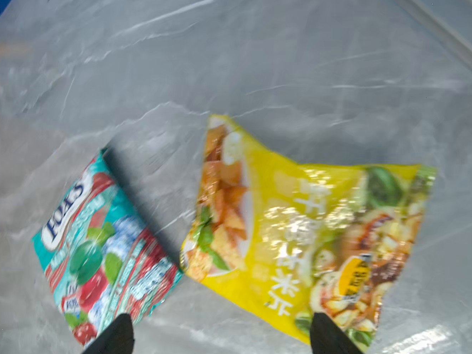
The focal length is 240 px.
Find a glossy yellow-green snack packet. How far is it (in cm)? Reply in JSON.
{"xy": [300, 239], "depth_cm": 13.8}
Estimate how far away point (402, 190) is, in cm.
12.7
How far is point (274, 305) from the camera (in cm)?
16.0
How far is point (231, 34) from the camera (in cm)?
22.0
